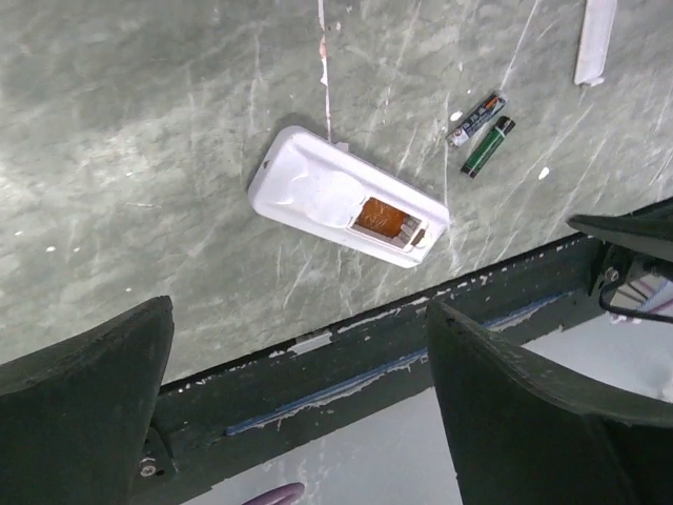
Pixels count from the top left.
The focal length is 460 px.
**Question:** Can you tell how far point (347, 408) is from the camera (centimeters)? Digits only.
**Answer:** 38.5

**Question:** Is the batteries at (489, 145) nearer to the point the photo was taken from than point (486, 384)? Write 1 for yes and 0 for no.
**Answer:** 0

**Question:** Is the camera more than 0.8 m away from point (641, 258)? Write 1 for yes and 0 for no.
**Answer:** 0

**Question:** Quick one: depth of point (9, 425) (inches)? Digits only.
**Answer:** 2.7

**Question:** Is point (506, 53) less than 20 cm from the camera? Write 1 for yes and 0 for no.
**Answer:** 0

